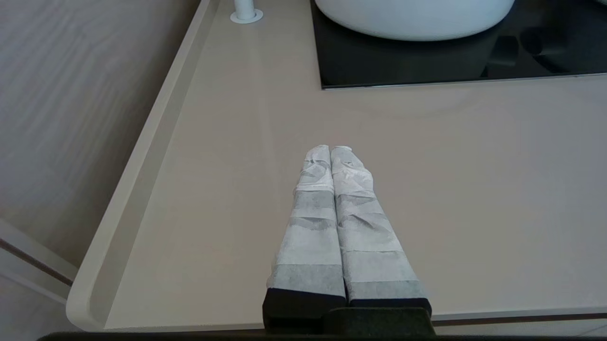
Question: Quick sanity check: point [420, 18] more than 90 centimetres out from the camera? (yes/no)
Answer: no

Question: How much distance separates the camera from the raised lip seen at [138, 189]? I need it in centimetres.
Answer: 28.6 centimetres

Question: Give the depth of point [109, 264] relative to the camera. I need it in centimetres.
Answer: 23.7 centimetres

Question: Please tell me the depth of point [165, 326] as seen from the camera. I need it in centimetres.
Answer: 22.2 centimetres

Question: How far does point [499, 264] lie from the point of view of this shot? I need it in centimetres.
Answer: 24.0 centimetres

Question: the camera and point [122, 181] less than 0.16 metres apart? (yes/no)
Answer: no

